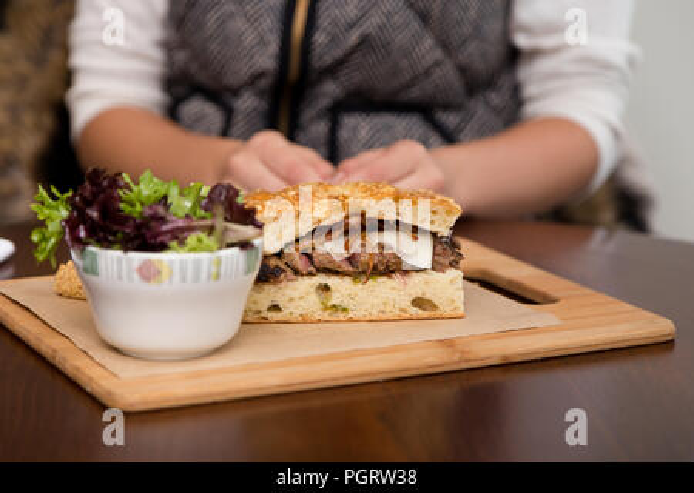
Measure longest side of the toasted bread top slice located at <346, 204>. Use cm. Digits only. Answer: 12.5
please estimate depth for the steak sandwich located at <355, 254>
Use cm. Digits only. Answer: 74.3
Which is closer to where the photo was taken from, the toasted bread top slice located at <346, 204> or the mixed salad greens? Answer: mixed salad greens
hey which is further back, the white cheese slice located at <404, 247> or the white ceramic bowl Answer: white cheese slice
How long is it, the mixed salad greens? Use cm. Digits only. Answer: 11.3
